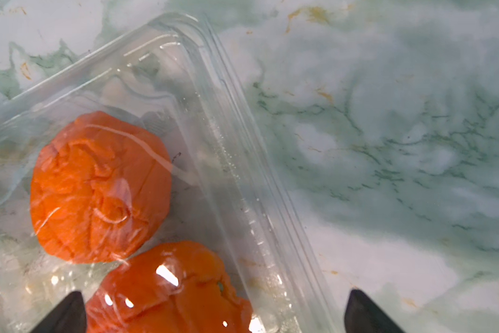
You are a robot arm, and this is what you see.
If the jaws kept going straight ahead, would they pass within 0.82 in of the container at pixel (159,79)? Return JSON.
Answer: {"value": false}
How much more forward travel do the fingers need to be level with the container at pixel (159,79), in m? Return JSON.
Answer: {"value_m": 0.122}
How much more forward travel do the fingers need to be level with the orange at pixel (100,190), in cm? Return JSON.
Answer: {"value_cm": 5.4}
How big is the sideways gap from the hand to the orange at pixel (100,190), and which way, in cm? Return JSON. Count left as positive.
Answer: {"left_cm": 4.9}
